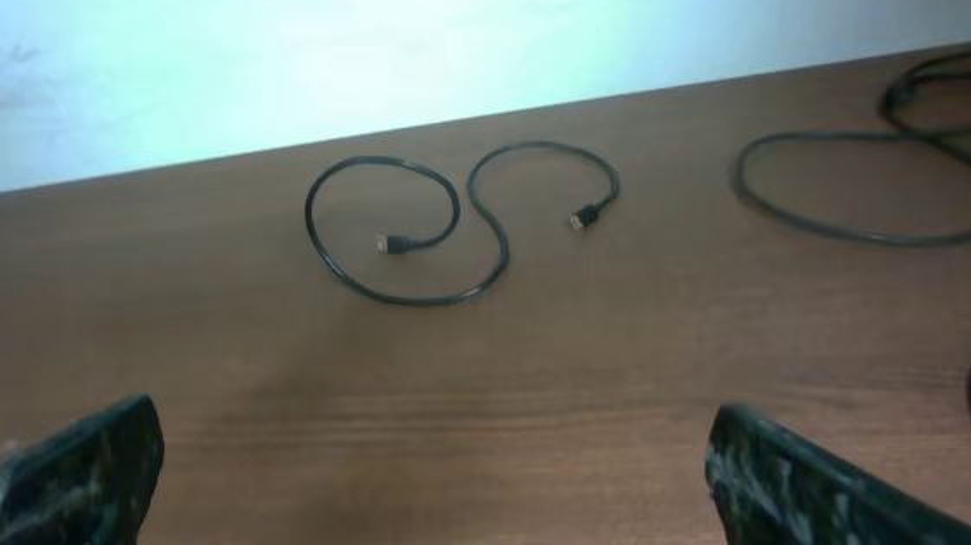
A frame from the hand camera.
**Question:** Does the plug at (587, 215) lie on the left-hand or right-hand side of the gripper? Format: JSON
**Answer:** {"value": "right"}

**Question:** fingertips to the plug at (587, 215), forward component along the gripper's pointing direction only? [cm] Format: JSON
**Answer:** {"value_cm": 37.6}

